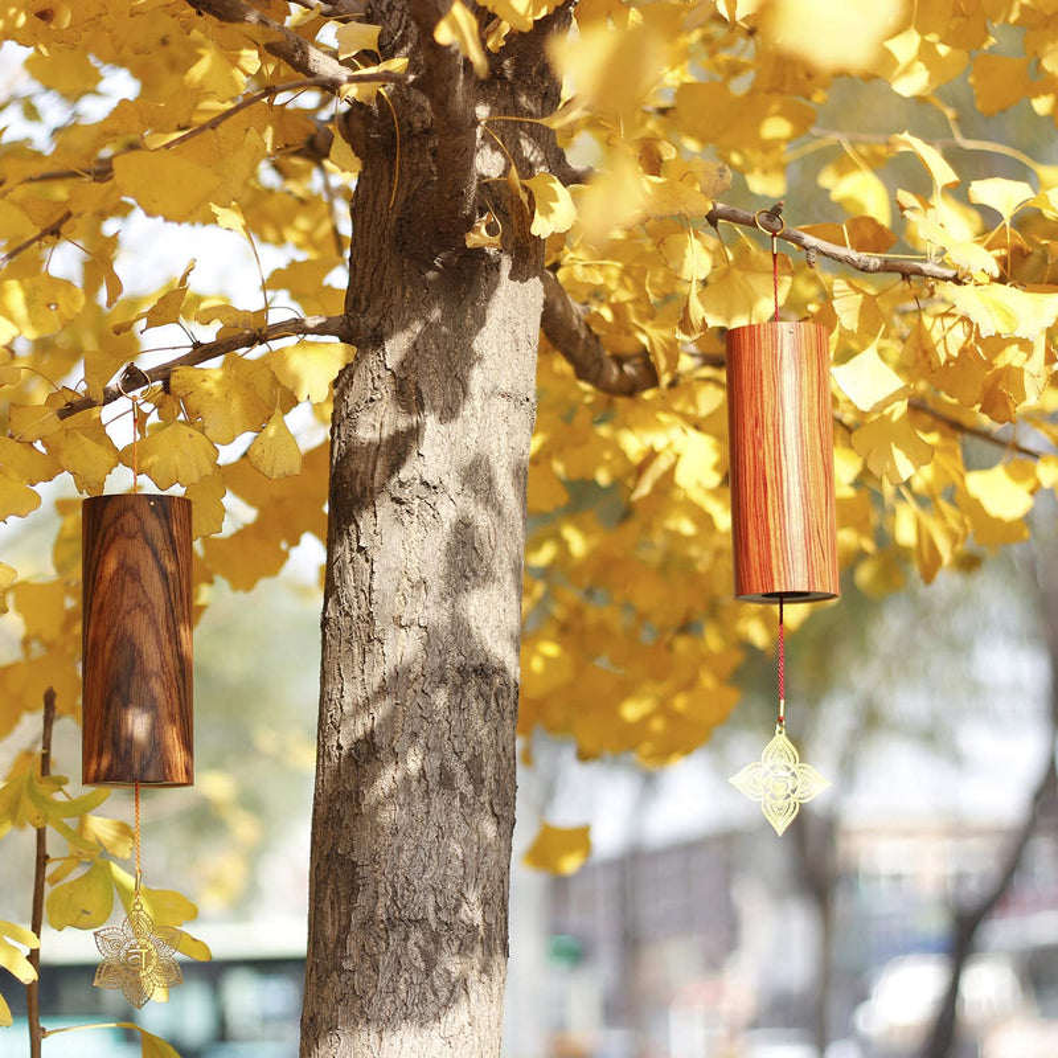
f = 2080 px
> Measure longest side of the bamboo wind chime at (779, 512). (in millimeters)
350mm.
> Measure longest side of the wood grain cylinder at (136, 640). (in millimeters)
163mm.
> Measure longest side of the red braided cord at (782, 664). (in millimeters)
73mm.
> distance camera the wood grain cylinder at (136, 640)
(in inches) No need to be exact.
46in.
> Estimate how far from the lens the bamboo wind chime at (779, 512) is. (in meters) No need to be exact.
1.16m.
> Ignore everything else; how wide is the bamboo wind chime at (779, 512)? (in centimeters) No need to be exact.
6cm.
